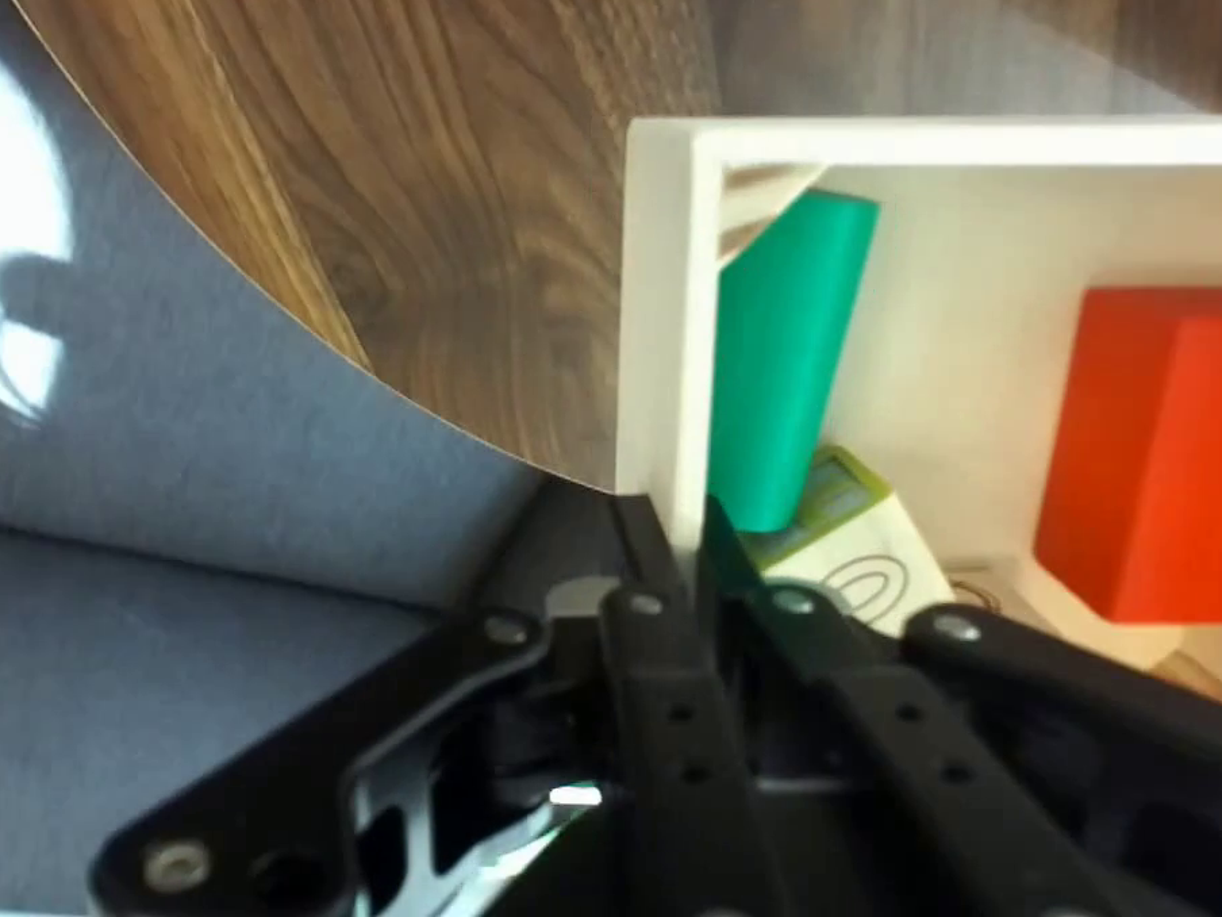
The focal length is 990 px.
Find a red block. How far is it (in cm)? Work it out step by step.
Location: (1174, 457)
Edges: (1148, 627), (1218, 288)
Span in the image = sqrt((1218 - 1148)**2 + (627 - 288)**2) = 346 px
True span ~ 6.9 cm
Depth = focal length * true span / span in the image = 990 * 6.9 / 346 = 19.7 cm
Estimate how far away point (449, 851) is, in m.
0.114
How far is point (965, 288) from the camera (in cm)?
19.9
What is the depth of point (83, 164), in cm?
89.6
